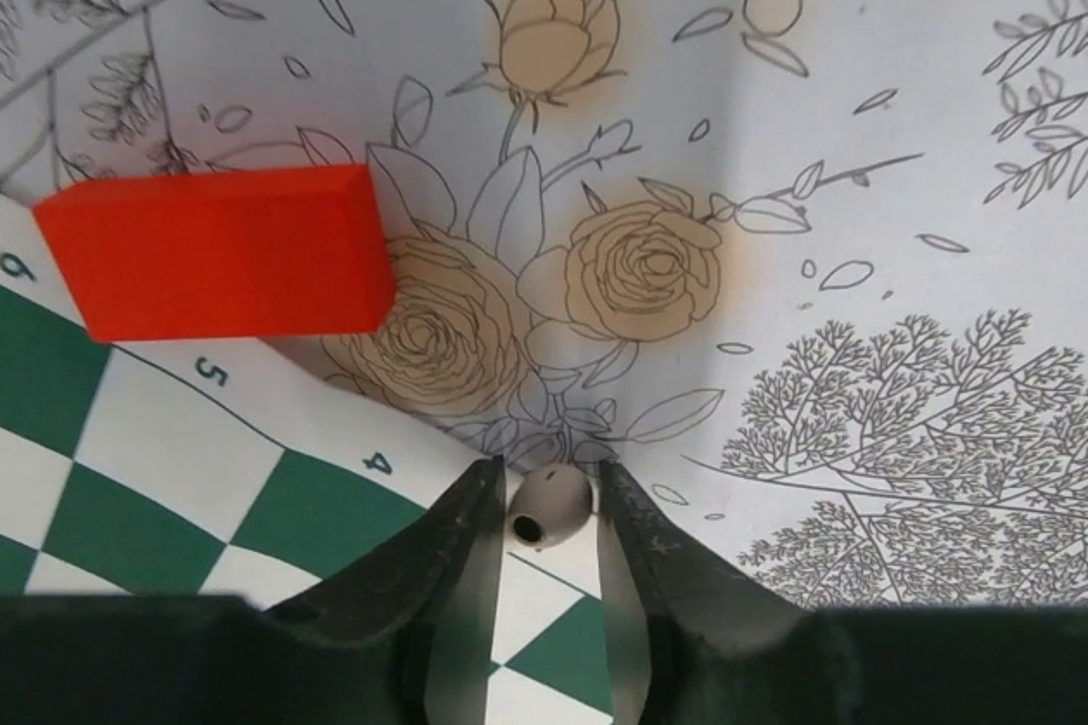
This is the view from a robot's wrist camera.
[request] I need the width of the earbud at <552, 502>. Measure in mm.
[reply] 14 mm
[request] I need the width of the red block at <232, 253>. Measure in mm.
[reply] 26 mm
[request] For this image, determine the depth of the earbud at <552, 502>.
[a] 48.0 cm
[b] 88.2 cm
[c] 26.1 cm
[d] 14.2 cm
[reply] [d] 14.2 cm
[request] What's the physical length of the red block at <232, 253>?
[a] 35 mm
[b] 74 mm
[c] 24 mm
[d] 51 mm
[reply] [d] 51 mm
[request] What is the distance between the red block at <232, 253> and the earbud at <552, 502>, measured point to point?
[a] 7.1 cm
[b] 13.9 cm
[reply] [a] 7.1 cm
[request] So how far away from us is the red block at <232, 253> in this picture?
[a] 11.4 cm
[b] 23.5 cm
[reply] [a] 11.4 cm
